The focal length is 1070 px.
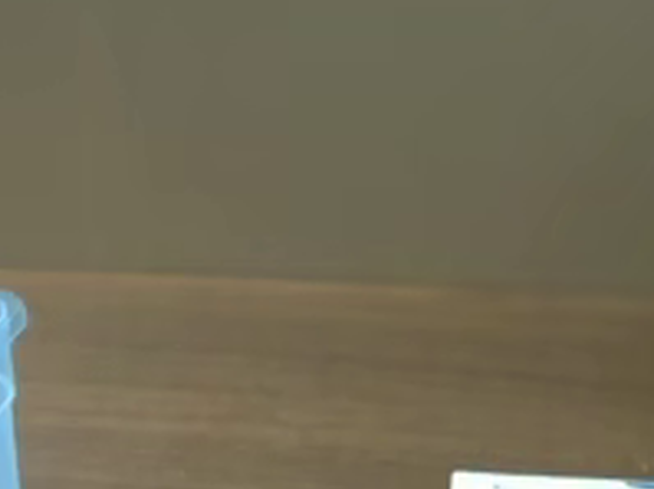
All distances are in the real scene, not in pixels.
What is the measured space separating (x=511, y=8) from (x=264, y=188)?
16.6cm

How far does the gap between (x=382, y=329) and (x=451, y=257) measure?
0.222 ft

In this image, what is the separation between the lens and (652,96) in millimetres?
561

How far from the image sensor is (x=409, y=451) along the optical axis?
46.5 cm

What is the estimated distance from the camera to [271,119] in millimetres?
591

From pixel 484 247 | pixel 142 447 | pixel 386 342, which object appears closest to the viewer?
pixel 142 447

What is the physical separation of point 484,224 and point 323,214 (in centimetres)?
9.0

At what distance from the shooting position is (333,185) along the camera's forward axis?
23.70 inches

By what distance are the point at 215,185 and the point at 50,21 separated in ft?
0.42

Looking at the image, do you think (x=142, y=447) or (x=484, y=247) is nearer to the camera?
(x=142, y=447)

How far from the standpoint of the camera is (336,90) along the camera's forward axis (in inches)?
22.81

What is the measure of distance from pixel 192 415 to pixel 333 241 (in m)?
0.16

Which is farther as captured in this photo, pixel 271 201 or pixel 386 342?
pixel 271 201

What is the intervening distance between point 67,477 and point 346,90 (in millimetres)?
255

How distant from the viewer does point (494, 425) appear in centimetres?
48.5

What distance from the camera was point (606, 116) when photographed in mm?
568

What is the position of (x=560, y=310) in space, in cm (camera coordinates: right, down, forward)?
(12.8, 3.7, 59.4)

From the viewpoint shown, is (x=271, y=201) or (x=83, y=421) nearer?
(x=83, y=421)

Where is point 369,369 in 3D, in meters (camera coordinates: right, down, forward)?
(0.021, 0.063, 0.535)

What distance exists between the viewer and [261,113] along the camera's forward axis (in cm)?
59.0

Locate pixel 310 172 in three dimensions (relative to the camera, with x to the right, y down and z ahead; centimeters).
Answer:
(-1.0, -4.0, 60.1)

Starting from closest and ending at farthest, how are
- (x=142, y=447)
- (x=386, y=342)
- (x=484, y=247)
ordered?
(x=142, y=447), (x=386, y=342), (x=484, y=247)

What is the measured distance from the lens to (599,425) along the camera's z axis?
485mm
